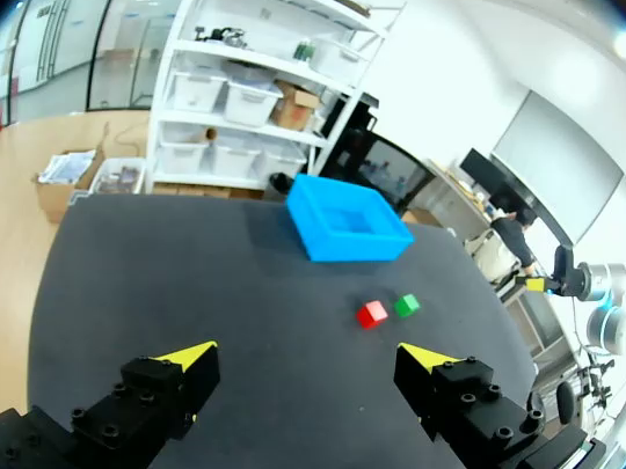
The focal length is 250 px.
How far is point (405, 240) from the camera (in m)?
0.464
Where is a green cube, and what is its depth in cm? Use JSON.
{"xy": [406, 306], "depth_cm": 40.0}
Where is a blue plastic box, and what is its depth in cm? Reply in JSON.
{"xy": [347, 222], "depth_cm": 54.2}
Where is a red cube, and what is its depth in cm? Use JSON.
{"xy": [372, 314], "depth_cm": 34.7}
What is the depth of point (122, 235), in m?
0.269
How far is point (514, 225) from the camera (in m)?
1.502
